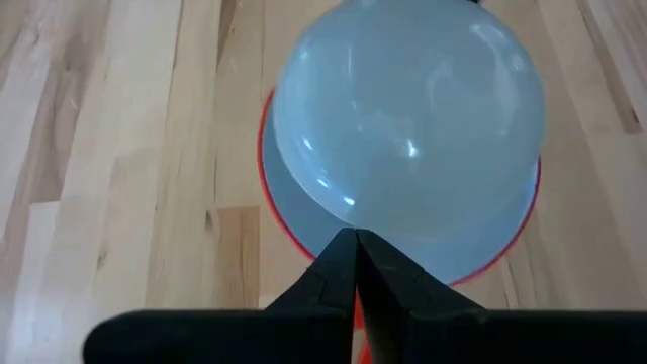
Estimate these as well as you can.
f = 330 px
What depth does the camera see point x=97, y=81 at?
[1] 337 millimetres
[2] 573 millimetres
[3] 198 millimetres
[1] 337 millimetres
What depth does the camera see point x=98, y=244 at?
[1] 140 millimetres
[2] 278 millimetres
[2] 278 millimetres
What depth does the camera see point x=176, y=246 at?
[1] 1052 millimetres
[2] 138 millimetres
[3] 535 millimetres
[4] 272 millimetres
[4] 272 millimetres
What depth does the camera see point x=208, y=214 at?
[1] 572 millimetres
[2] 279 millimetres
[3] 1173 millimetres
[4] 136 millimetres
[2] 279 millimetres
What depth does the camera see point x=253, y=56 at?
[1] 134 millimetres
[2] 211 millimetres
[3] 331 millimetres
[4] 85 millimetres
[3] 331 millimetres
What depth does the camera see point x=437, y=153 at?
[1] 114 millimetres
[2] 73 millimetres
[1] 114 millimetres
Where along the depth axis is point x=151, y=155, counting from the camera?
[1] 857 millimetres
[2] 509 millimetres
[3] 302 millimetres
[4] 1442 millimetres
[3] 302 millimetres
How far does point x=253, y=56 sit from point x=97, y=81?
[1] 165 millimetres
[2] 615 millimetres
[3] 319 millimetres
[1] 165 millimetres
